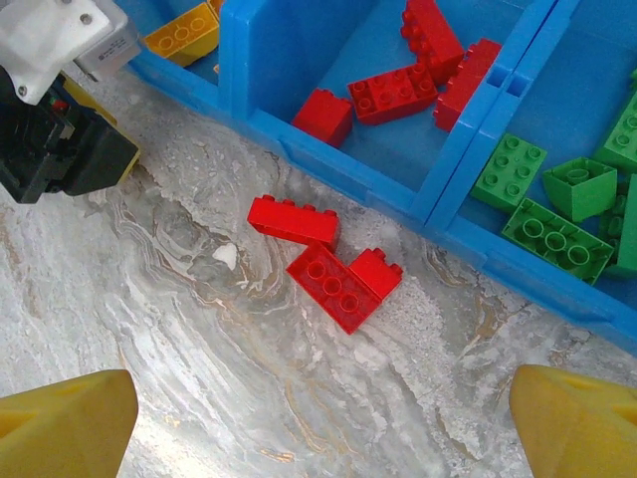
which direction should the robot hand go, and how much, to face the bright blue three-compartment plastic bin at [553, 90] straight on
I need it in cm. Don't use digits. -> right by eighteen centimetres and up by five centimetres
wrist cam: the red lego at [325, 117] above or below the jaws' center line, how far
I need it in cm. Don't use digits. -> up by three centimetres
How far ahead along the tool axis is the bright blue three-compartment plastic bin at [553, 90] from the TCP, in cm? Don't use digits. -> twenty-five centimetres
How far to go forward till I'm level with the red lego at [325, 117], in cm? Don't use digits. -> twenty-three centimetres
